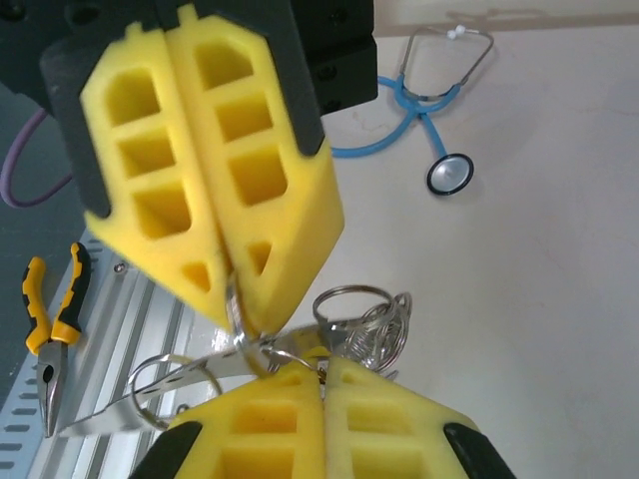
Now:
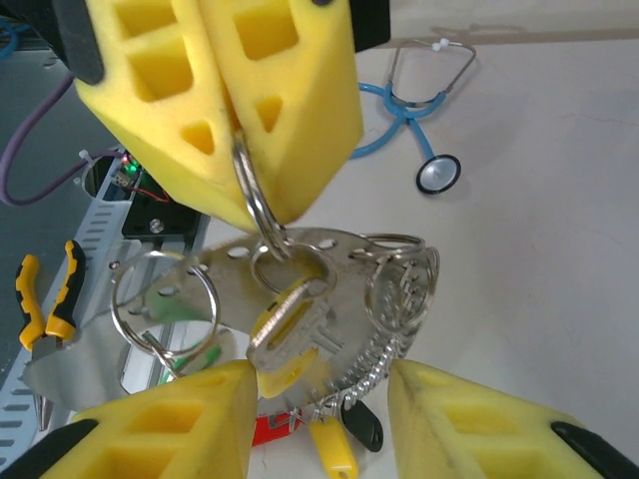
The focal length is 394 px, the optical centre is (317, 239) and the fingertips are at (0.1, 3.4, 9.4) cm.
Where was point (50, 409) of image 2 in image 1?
[55, 416]
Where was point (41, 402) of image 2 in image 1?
[46, 408]
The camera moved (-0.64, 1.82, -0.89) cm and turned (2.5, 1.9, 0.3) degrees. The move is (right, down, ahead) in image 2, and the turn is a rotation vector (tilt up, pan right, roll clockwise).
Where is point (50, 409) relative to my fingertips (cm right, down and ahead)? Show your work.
In image 1: (55, 416)
Lens distortion: small
Corrected for the turn = (55, 416) rotated by (-2.5, -1.9, -0.3) degrees = (31, 443)
Shift in y = 443 - 409 = 34 px
Pixels from centre = 443 - 239 = 204 px
Depth = (focal length × move down - pixels from centre × move ahead) / shift = (394 × 1.82 - 204 × (-0.89)) / 34 = (717.08 - (-181.56)) / 34 = 898.64 / 34 = 26.4 cm
Right of the camera ≈ -18.2 cm
Down from the camera ≈ 11.6 cm
Offset = (right, down, depth) - fingertips = (-18.2, 11.6, 26.4) - (0.1, 3.4, 9.4) = (-18.3, 8.2, 17.0) cm
Between the fingers? no
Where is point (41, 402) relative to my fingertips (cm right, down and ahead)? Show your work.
In image 1: (46, 408)
Lens distortion: small
Corrected for the turn = (46, 408) rotated by (-2.5, -1.9, -0.3) degrees = (21, 435)
Shift in y = 435 - 402 = 33 px
Pixels from centre = 435 - 239 = 196 px
Depth = (focal length × move down - pixels from centre × move ahead) / shift = (394 × 1.82 - 196 × (-0.89)) / 33 = (717.08 - (-174.44)) / 33 = 891.52 / 33 = 27.0 cm
Right of the camera ≈ -19.2 cm
Down from the camera ≈ 11.3 cm
Offset = (right, down, depth) - fingertips = (-19.2, 11.3, 27.0) - (0.1, 3.4, 9.4) = (-19.3, 7.9, 17.6) cm
Between the fingers? no
